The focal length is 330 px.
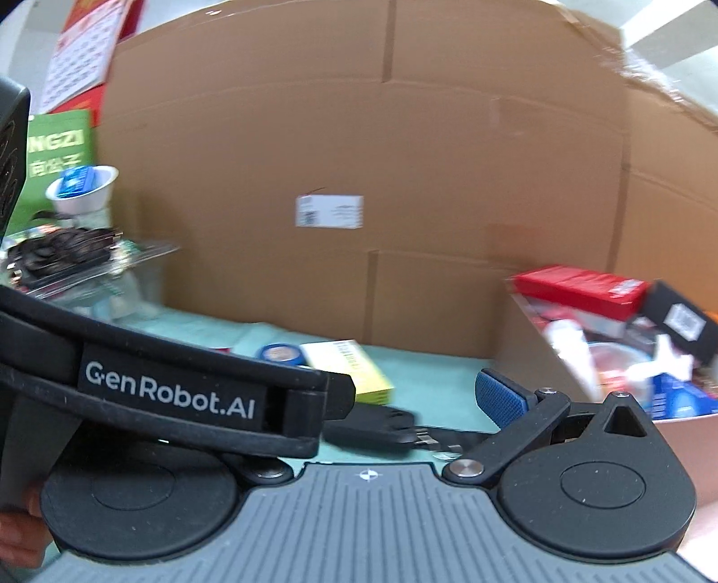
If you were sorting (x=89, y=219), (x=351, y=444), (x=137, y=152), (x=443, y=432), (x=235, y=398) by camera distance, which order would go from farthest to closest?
(x=137, y=152) > (x=89, y=219) > (x=443, y=432) > (x=351, y=444) > (x=235, y=398)

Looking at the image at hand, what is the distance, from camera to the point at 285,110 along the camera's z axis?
1.242 feet

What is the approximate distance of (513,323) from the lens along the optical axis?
0.333m

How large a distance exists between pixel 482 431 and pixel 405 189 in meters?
0.285

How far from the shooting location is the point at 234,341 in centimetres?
42.7

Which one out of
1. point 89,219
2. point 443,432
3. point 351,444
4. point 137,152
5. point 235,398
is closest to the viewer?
point 235,398

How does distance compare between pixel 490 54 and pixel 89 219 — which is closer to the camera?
pixel 490 54

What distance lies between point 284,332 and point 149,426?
43.0 cm

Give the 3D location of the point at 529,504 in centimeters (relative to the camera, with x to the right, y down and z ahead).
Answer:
(2.8, 3.6, 4.5)

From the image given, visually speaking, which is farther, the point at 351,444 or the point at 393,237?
the point at 393,237

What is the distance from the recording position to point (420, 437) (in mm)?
292

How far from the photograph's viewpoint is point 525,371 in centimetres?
27.2

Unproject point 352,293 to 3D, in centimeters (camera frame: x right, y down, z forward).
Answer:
(-2.2, 0.0, 44.2)

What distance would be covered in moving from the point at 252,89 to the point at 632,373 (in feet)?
1.737

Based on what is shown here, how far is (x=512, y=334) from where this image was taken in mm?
331

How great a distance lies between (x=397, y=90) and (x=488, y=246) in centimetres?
22.2

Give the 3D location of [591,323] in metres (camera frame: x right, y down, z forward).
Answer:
(0.205, 0.027, 0.259)

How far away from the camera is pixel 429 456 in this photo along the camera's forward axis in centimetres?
26.7

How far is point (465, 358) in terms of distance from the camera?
44.4cm

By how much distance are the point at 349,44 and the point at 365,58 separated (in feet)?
0.099

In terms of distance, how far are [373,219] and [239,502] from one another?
381mm

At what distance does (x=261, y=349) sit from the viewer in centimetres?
39.3
